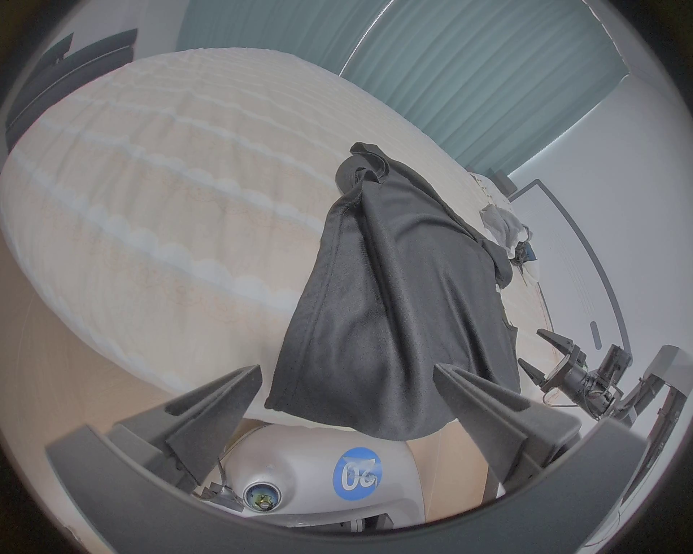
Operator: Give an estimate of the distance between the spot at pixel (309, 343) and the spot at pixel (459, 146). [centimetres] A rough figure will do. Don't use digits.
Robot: one hundred ninety-three centimetres
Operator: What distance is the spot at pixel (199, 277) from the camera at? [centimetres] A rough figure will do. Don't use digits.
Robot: ten centimetres
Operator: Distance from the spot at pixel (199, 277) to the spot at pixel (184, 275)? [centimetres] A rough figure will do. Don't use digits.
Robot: one centimetre
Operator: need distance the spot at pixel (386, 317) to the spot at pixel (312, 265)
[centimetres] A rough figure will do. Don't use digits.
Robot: seven centimetres
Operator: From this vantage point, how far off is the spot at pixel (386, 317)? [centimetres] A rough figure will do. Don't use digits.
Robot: fifteen centimetres
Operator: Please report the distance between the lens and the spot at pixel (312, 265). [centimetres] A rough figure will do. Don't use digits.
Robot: fifteen centimetres
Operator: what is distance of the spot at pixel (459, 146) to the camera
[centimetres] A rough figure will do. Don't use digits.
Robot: one hundred twenty-six centimetres
